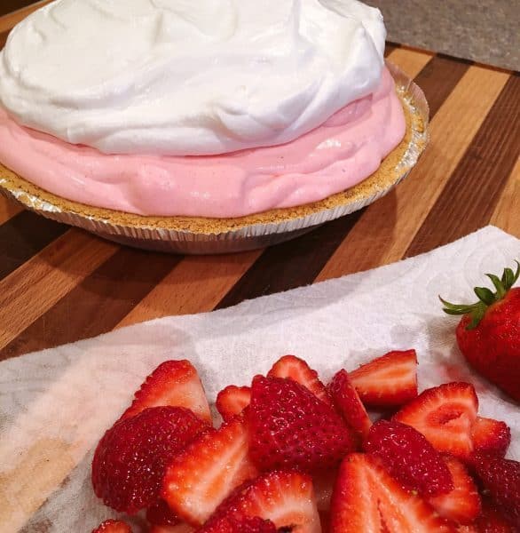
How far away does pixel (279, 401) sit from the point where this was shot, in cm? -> 33.9 centimetres
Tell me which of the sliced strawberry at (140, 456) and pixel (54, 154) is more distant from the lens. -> pixel (54, 154)
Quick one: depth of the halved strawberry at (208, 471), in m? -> 0.331 metres
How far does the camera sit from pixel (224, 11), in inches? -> 17.1 inches
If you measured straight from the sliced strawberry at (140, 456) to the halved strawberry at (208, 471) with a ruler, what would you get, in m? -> 0.026 metres
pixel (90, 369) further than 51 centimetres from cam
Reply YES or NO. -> NO
